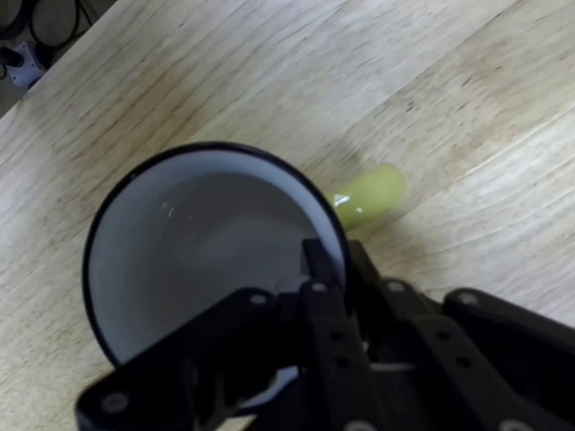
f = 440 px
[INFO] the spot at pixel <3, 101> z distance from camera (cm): 101.4
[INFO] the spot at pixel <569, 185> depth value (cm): 21.2
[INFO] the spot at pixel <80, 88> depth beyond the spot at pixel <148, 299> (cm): 6.4
